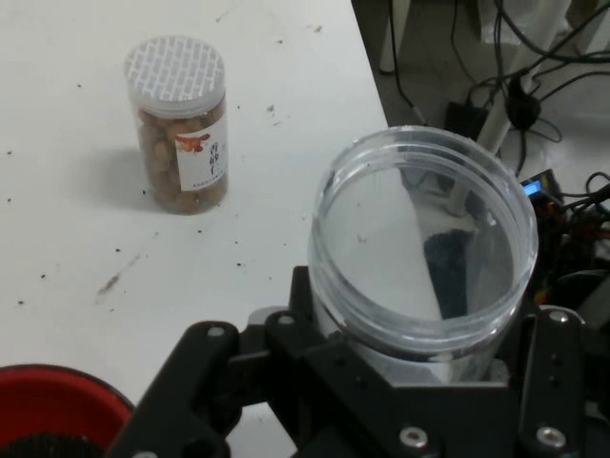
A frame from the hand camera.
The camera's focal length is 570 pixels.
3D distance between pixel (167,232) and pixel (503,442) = 14.7 inches.
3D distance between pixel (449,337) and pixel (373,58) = 54.4 inches.
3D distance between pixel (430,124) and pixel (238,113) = 34.8 inches.
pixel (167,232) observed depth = 17.6 inches.
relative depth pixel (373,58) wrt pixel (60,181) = 38.7 inches.
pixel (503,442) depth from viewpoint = 4.1 inches.
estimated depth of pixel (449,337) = 5.9 inches.
